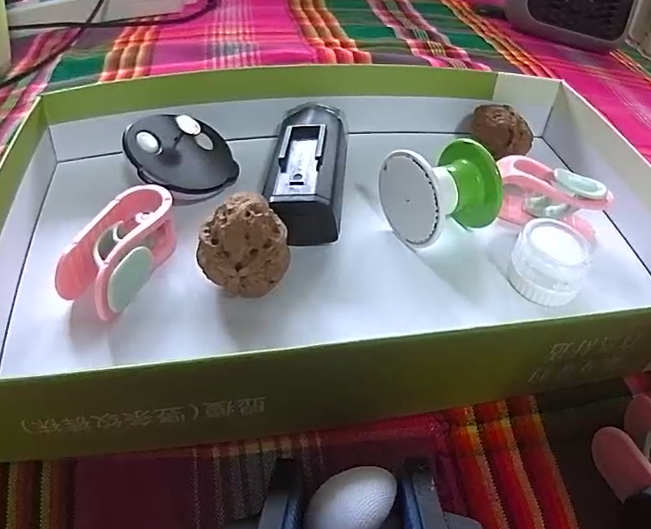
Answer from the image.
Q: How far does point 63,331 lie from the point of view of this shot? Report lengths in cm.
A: 14.9
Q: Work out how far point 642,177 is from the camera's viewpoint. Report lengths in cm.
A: 18.9
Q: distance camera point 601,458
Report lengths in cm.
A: 12.4
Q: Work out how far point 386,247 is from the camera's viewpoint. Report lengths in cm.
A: 18.5
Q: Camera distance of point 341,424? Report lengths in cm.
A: 13.1
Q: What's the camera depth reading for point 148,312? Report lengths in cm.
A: 15.7
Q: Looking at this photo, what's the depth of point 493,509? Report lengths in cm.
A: 12.0
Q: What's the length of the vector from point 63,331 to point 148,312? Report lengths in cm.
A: 2.7
